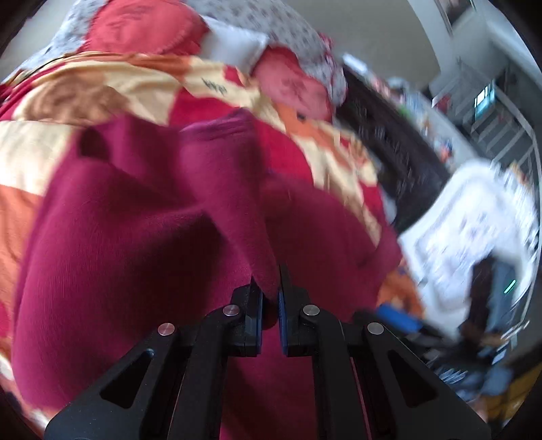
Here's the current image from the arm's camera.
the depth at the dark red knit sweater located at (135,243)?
Close to 9.9 centimetres.
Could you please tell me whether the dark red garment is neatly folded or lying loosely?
The dark red garment is lying loosely and looks rumpled.
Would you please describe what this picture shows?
A black gripper is over a rumpled dark red garment on a bed with patterned red, orange and cream bedding, with red cushions and blurry surroundings in the background.
